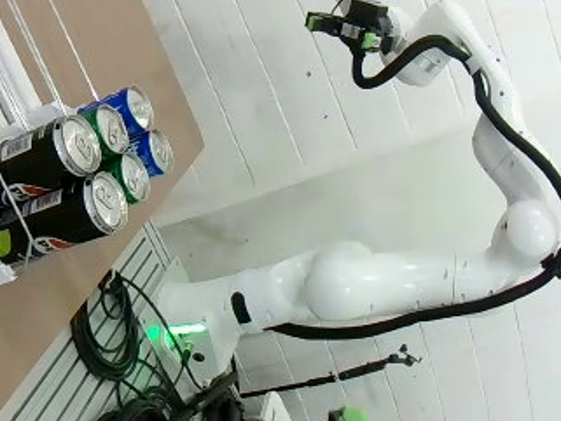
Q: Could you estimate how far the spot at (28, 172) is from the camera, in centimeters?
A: 50.8 cm.
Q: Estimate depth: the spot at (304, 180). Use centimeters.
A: 221.1 cm.
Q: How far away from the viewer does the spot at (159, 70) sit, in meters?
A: 1.095 m.
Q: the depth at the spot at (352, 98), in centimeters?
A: 209.3 cm.
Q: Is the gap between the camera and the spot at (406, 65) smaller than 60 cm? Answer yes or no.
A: No.
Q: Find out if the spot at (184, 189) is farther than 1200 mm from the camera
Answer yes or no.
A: Yes.
